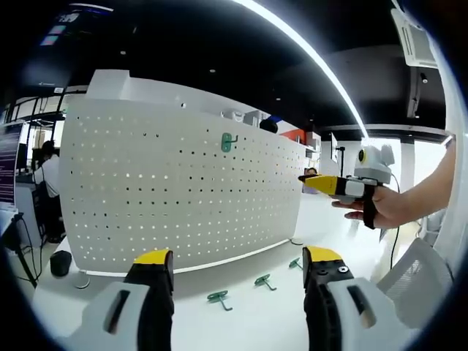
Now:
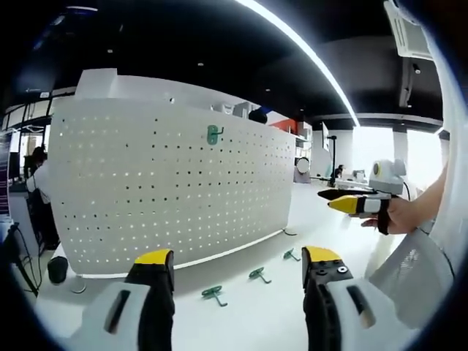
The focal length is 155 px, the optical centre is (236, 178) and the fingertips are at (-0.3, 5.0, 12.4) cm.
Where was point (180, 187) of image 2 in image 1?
[192, 192]
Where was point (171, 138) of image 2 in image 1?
[185, 143]
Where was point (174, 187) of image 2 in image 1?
[187, 192]
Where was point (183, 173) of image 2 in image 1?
[196, 179]
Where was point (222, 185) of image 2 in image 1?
[233, 192]
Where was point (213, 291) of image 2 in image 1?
[219, 295]
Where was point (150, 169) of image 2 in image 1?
[164, 172]
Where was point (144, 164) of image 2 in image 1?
[158, 168]
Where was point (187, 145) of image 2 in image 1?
[201, 152]
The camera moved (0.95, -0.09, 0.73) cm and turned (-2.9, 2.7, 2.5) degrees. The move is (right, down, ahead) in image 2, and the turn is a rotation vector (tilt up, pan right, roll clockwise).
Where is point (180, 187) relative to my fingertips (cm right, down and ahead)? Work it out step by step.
Match in image 1: (192, 192)
Lens distortion: small
Corrected for the turn = (192, 192) rotated by (2.9, -2.7, -2.5) degrees = (185, 186)
Shift in x = 185 − 180 = 5 px, too small to triangulate
Depth by eye ≈ 30.3 cm
Right of the camera ≈ -11.5 cm
Down from the camera ≈ 1.8 cm
Offset = (right, down, depth) − fingertips = (-11.5, 1.8, 30.3) − (-0.3, 5.0, 12.4) = (-11.2, -3.2, 17.9) cm
Would the fingertips close on that exact spot? no
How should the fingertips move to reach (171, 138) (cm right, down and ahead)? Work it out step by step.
Match in image 1: (185, 143)
Lens distortion: small
Corrected for the turn = (185, 143) rotated by (2.9, -2.7, -2.5) degrees = (174, 136)
Shift in x = 174 − 171 = 3 px, too small to triangulate
Depth by eye ≈ 27.8 cm
Right of the camera ≈ -12.7 cm
Down from the camera ≈ -7.9 cm
Offset = (right, down, depth) − fingertips = (-12.7, -7.9, 27.8) − (-0.3, 5.0, 12.4) = (-12.4, -12.9, 15.4) cm
Would the fingertips close on that exact spot? no
